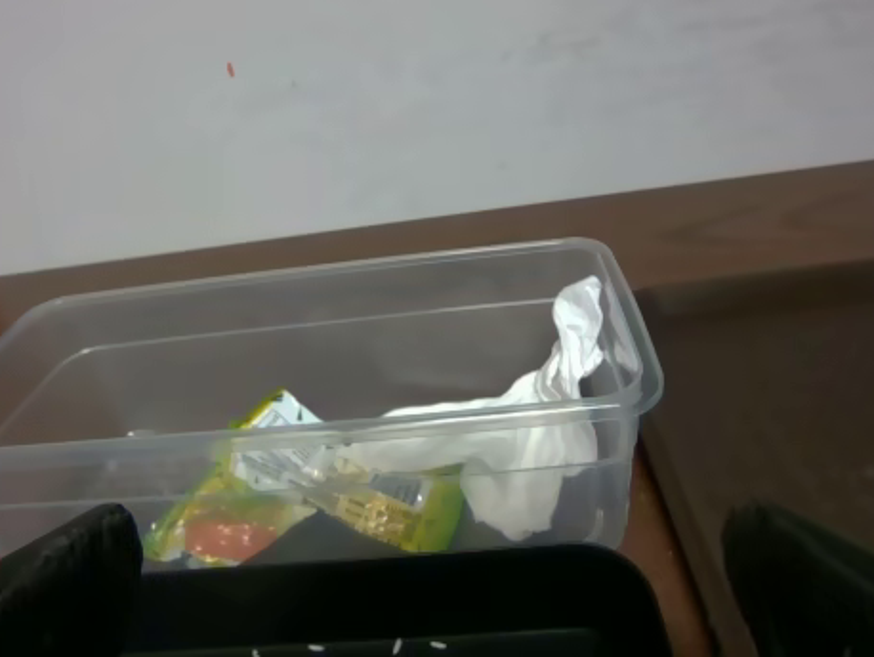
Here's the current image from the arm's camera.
Query: Please estimate the fingertips' distance from the brown tray at [846, 409]. Answer in a sentence.
Result: Measured from the fingertips, the brown tray at [846, 409] is 307 mm away.
